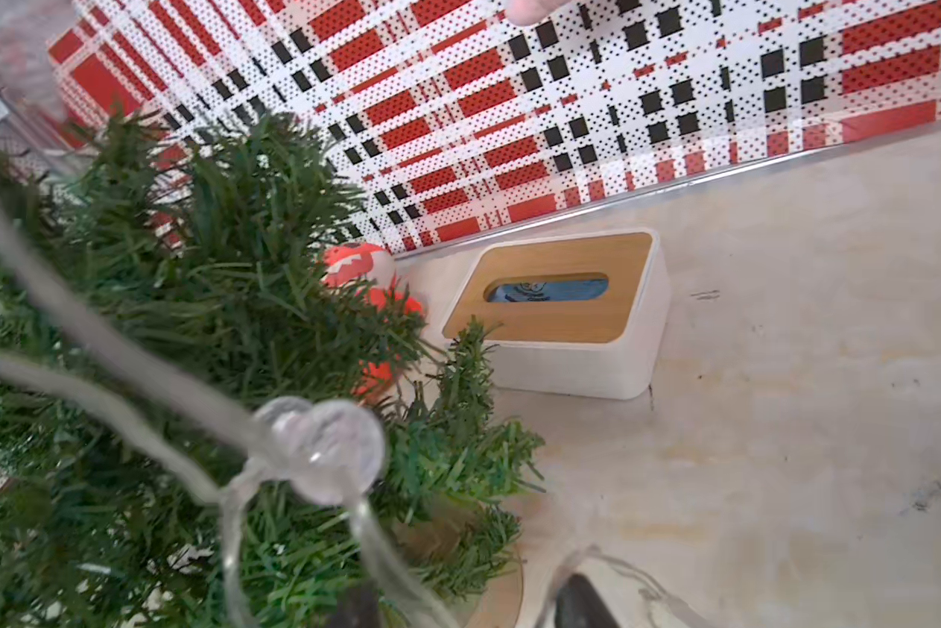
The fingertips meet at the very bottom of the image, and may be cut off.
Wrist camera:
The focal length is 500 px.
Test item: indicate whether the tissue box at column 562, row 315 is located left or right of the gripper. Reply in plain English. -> The side of the gripper that the tissue box at column 562, row 315 is on is the right.
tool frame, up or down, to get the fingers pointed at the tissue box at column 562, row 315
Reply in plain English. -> To aim directly at the tissue box at column 562, row 315, the end effector must shift, in its own frame, down.
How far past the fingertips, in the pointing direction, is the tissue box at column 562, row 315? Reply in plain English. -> Measured along the approach axis, the fingertips are short of the tissue box at column 562, row 315 by 304 mm.
